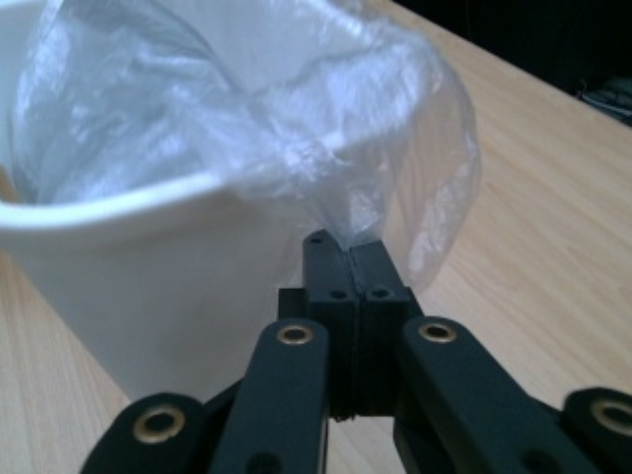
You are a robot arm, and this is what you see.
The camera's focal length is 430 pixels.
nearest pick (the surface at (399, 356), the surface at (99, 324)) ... the surface at (399, 356)
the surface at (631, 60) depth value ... 1.81m
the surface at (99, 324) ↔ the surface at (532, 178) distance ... 0.33m
